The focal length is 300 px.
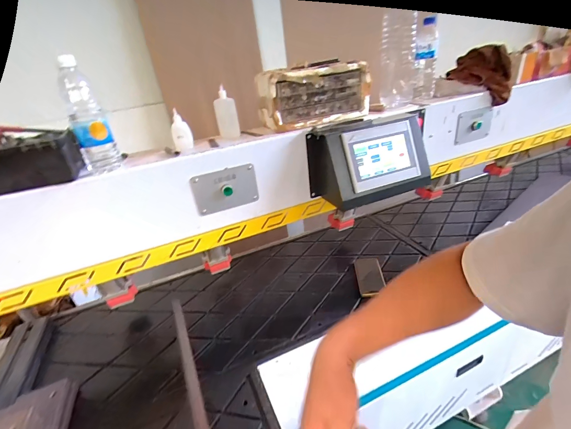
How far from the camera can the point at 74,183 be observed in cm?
61.0

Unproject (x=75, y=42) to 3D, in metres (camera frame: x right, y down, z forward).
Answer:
(-0.987, -0.808, 1.413)

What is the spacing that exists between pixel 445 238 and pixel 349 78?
647mm

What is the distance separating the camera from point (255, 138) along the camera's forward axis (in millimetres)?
726

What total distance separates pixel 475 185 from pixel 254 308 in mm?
1156

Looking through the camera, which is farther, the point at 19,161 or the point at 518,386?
the point at 518,386

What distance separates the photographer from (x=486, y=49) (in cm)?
92.1

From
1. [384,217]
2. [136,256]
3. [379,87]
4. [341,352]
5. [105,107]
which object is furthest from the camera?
[105,107]

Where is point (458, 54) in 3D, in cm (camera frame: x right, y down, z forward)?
(58.2, -54.0, 101.5)

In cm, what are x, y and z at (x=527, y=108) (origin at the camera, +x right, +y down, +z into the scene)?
(85.0, -37.3, 105.7)

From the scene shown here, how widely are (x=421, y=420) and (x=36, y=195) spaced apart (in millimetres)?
1242

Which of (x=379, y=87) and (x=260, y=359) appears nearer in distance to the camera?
(x=260, y=359)

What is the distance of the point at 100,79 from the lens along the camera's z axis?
154.5 cm

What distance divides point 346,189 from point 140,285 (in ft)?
3.20

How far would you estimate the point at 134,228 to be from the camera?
0.70 metres

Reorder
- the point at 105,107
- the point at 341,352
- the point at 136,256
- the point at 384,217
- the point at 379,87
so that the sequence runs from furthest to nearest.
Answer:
the point at 105,107, the point at 384,217, the point at 379,87, the point at 136,256, the point at 341,352

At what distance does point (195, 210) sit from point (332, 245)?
1.824 feet

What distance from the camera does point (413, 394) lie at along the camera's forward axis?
0.89m

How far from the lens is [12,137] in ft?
2.06

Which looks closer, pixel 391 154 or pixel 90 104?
pixel 90 104

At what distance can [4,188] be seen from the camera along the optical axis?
1.848ft

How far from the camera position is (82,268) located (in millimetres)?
680

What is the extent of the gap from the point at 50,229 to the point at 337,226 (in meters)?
0.81
